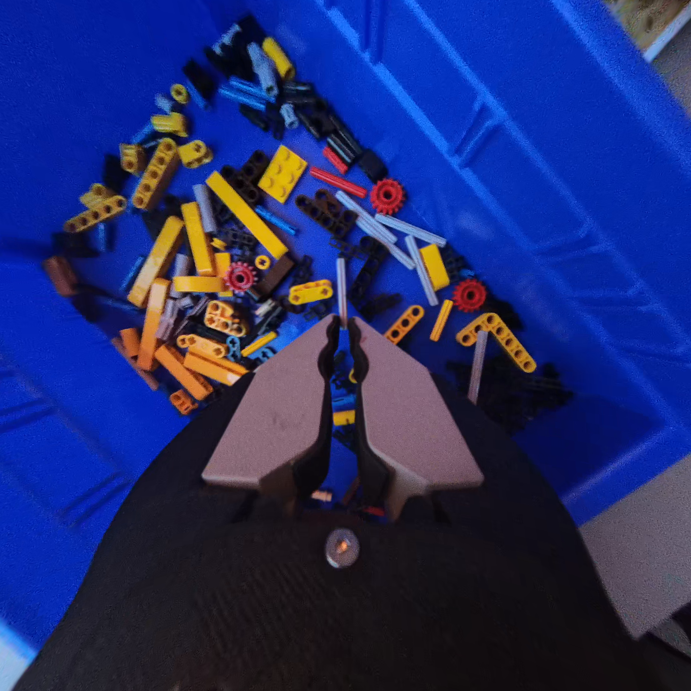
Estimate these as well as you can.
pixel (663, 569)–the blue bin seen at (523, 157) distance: 25.9 cm
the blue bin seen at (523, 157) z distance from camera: 8.7 cm
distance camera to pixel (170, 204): 15.5 cm
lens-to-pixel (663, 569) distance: 17.9 cm
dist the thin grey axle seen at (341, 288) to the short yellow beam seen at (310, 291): 1.7 cm
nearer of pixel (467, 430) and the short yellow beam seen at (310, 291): Pixel (467, 430)
